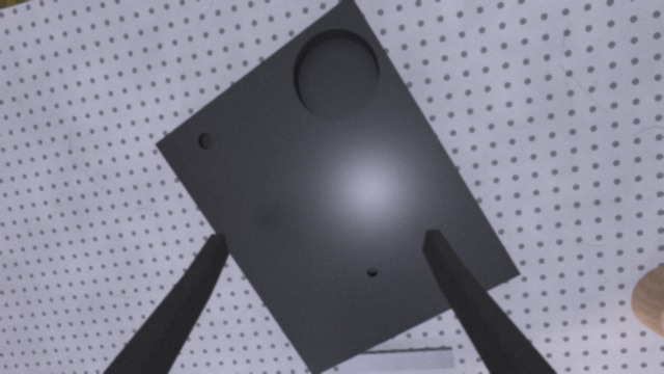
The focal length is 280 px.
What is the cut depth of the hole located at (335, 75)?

1.5 cm.

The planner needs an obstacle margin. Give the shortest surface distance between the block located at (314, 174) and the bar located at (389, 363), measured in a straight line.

1.1 cm.

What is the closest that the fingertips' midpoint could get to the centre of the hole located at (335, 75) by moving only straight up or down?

9.3 cm.

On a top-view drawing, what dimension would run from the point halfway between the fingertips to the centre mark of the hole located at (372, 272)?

3.7 cm.

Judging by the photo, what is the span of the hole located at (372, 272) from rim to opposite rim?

0.7 cm.

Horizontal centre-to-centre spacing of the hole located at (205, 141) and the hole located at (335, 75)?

9.1 cm.

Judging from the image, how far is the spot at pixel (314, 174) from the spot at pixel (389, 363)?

15.7 cm.

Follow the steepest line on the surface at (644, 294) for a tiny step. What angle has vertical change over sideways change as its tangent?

90°.

